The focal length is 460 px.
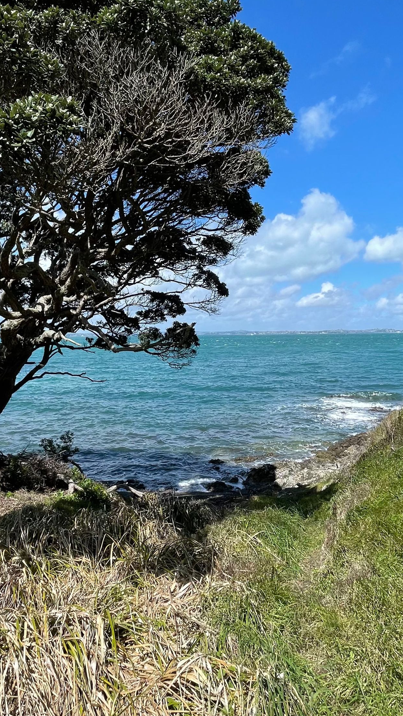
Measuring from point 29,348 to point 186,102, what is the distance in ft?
22.2

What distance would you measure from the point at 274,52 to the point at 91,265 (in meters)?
5.96

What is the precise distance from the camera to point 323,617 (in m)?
4.91

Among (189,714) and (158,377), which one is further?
(158,377)

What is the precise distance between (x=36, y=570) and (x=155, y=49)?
7876 millimetres

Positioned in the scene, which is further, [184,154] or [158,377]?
[158,377]

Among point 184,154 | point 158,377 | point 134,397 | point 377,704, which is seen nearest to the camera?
point 377,704

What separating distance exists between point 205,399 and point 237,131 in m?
24.5

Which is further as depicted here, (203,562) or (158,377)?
(158,377)

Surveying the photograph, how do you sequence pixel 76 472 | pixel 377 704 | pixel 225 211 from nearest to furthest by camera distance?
pixel 377 704
pixel 225 211
pixel 76 472

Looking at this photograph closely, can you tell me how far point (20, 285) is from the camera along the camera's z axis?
1099 cm

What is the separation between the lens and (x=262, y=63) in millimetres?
8709

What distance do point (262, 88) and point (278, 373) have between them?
41491 millimetres

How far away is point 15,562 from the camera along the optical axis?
5232mm

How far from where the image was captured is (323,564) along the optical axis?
20.1 ft

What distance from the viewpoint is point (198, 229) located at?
1047cm

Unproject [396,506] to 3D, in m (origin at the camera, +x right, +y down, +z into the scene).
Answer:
(2.55, 1.87, 6.78)

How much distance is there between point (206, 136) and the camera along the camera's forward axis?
718 cm

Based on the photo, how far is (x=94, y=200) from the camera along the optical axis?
28.8ft

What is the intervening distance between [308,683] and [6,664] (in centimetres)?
234

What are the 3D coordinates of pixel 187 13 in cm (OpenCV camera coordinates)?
(-25, -655, 774)

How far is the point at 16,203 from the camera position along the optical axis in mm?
8594

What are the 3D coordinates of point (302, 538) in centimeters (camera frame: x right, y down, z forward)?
(149, 264, 776)
